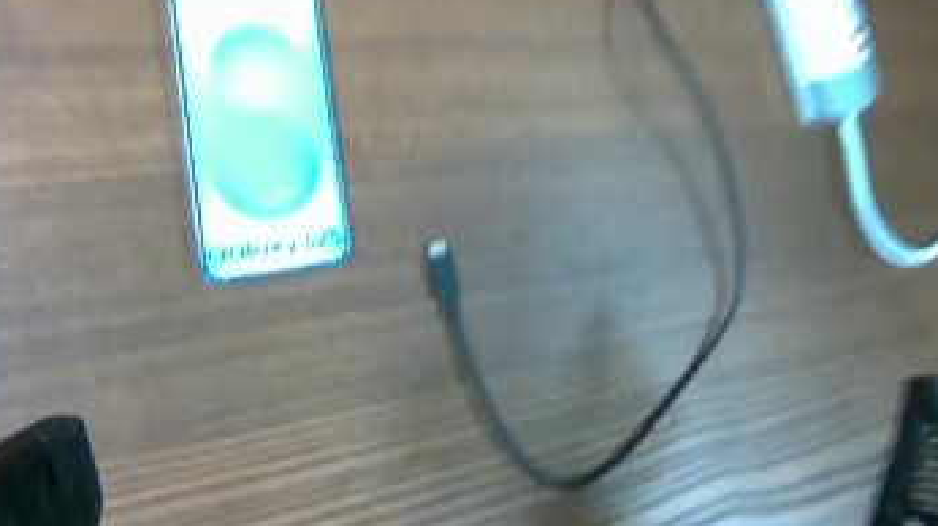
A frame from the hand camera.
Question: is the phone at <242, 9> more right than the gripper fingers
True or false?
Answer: false

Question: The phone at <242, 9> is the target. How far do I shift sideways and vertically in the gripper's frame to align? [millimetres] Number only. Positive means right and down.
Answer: -140, 54

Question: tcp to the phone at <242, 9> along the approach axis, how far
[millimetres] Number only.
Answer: 343

